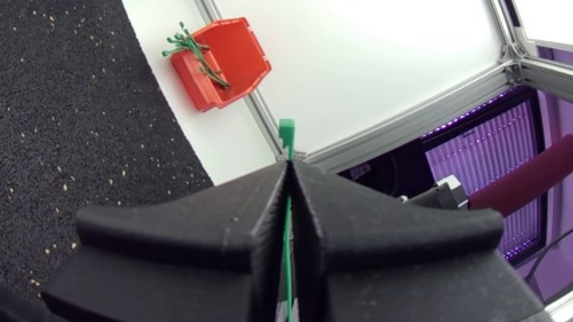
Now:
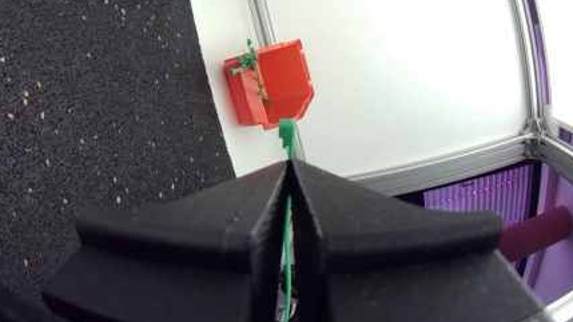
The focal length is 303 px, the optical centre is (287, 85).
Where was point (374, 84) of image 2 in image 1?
[333, 46]
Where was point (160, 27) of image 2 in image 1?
[92, 27]
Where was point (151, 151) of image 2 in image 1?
[95, 140]
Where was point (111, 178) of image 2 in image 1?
[55, 167]
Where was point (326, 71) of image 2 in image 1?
[282, 44]
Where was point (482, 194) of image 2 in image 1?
[486, 140]
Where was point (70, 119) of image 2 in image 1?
[9, 116]
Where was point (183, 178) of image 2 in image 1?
[135, 164]
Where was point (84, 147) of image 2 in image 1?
[25, 140]
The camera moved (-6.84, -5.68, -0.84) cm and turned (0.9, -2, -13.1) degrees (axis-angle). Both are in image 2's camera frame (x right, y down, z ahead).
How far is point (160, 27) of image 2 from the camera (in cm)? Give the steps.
Same point in image 1: (92, 27)
Lens distortion: too large to triangulate
Estimated depth ≈ 38.0 cm
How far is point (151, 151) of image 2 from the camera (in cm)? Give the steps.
Same point in image 1: (95, 140)
Lens distortion: too large to triangulate
Estimated depth ≈ 31.4 cm
